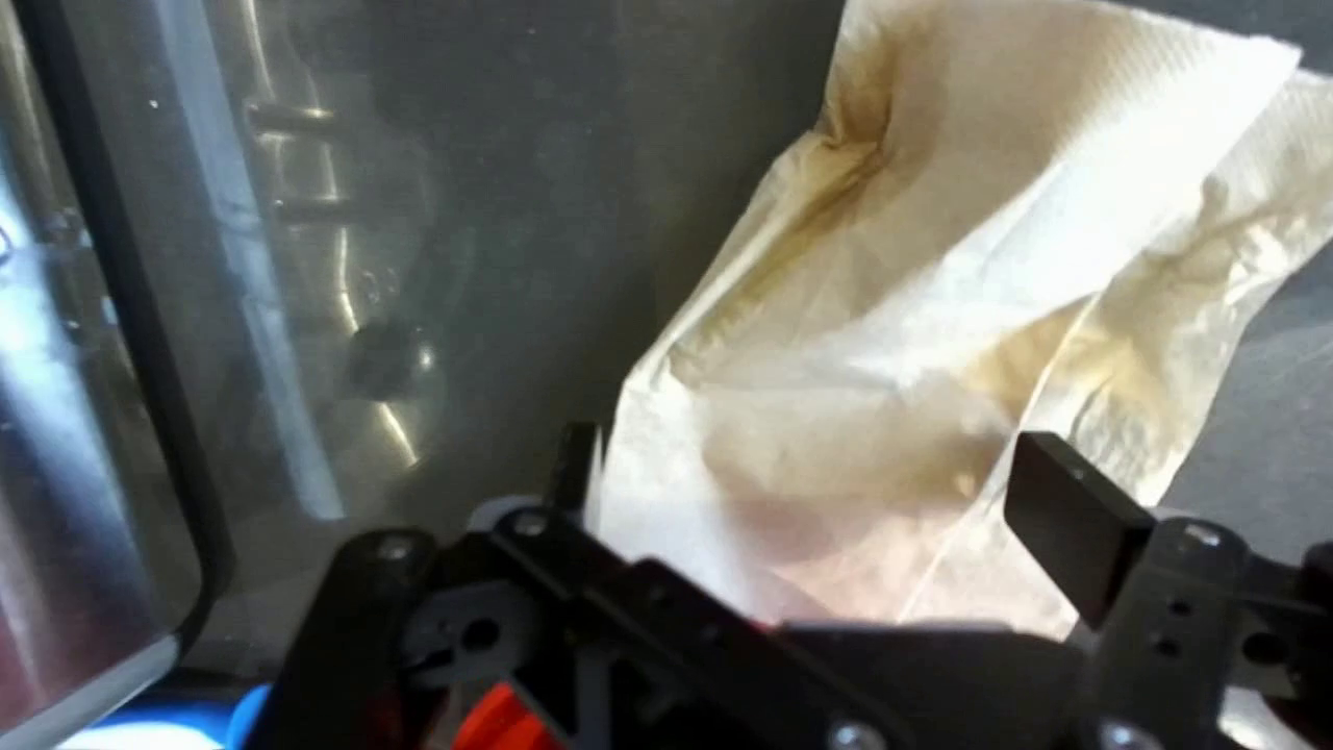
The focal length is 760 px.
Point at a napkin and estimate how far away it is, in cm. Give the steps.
Pixel: (885, 344)
Edges: (760, 185), (1193, 440)
Size in the image = √((1193 − 760)² + (440 − 185)²) = 503 px
Real size ≈ 10.6 cm
Depth = focal length × real size / size in the image = 760 × 10.6 / 503 = 16.0 cm
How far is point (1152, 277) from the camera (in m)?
0.15
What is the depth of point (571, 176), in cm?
19.5
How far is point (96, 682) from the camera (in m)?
0.21
